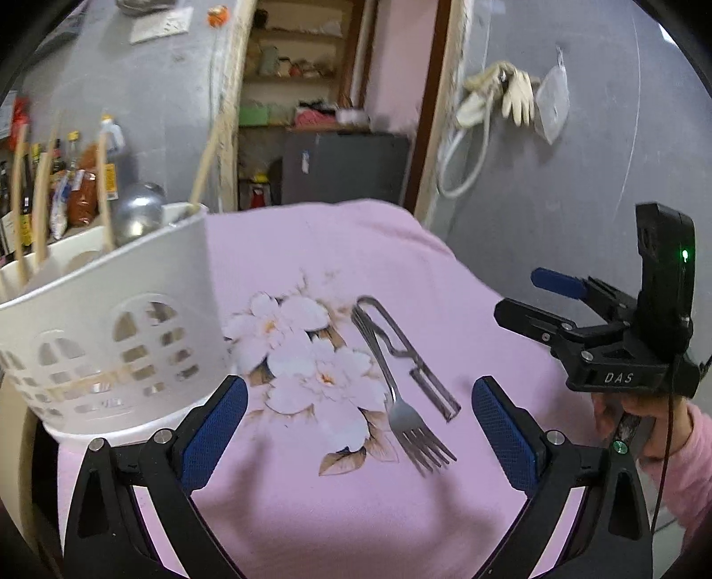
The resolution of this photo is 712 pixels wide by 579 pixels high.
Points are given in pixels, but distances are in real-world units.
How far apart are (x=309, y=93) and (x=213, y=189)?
1.542m

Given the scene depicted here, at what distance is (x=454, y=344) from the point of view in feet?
0.811

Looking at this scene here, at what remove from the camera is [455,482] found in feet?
0.462

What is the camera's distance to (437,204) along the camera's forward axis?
3.222 ft

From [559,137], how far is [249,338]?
2.969 feet

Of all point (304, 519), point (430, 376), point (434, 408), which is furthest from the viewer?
point (430, 376)

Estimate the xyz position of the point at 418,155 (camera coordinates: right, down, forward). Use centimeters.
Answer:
(23.7, -56.5, 94.0)

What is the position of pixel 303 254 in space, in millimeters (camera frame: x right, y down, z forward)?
(-70, -59, 343)

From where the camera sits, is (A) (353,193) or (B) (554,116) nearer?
(B) (554,116)

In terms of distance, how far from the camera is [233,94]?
511mm

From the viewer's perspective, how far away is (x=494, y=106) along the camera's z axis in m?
0.674

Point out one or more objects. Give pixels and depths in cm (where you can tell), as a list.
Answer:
- peeler [412, 352]: 23.5 cm
- sticks [40, 214]
- pink cloth [356, 512]: 12.1 cm
- holder [111, 330]
- fork [407, 410]: 18.7 cm

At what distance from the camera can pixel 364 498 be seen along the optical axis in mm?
129

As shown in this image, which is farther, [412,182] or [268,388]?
[412,182]

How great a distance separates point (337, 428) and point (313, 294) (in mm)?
151

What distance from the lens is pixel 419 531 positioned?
0.113 m

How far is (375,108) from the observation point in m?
1.446

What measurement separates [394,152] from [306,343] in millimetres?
1255
